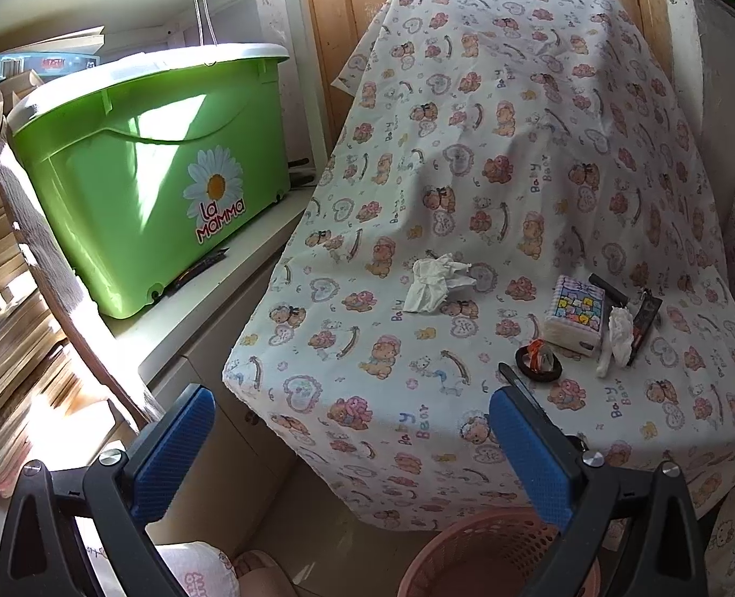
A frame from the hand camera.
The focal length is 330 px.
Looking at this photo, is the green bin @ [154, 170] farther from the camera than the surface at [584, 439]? yes
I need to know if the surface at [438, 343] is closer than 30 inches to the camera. yes
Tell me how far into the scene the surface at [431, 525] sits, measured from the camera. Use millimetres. Maybe 392 millimetres.
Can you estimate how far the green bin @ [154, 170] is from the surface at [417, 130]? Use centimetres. 30.9 centimetres
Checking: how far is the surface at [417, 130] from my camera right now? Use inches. I'd say 14.2 inches.
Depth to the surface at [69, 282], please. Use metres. I'd say 0.192 metres.
